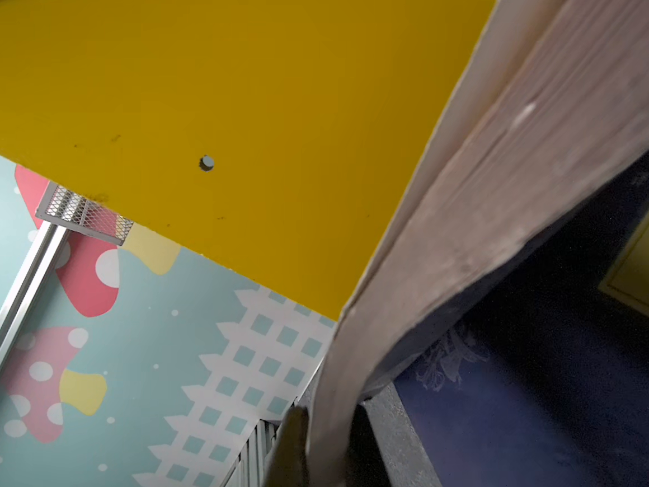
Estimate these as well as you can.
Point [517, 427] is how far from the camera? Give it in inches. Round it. Along the camera's viewing axis, point [517, 427] is 5 inches out.
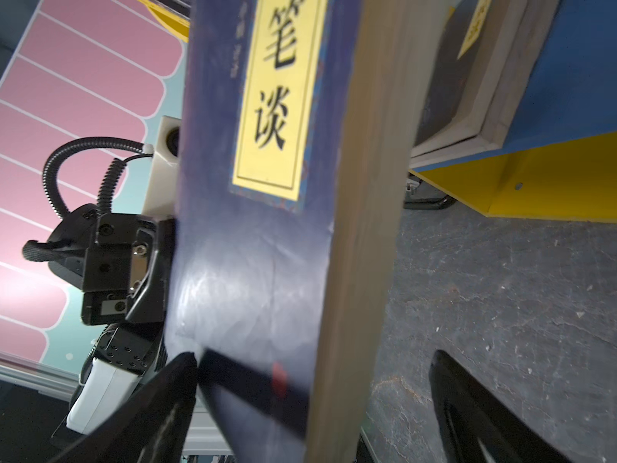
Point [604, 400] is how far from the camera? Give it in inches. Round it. Along the camera's viewing axis, point [604, 400] is 8 inches out.
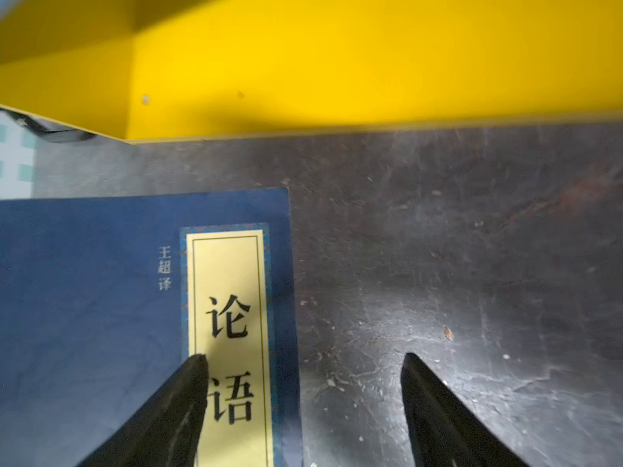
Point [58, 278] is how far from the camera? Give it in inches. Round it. Along the camera's viewing axis, point [58, 278] is 4 inches out.
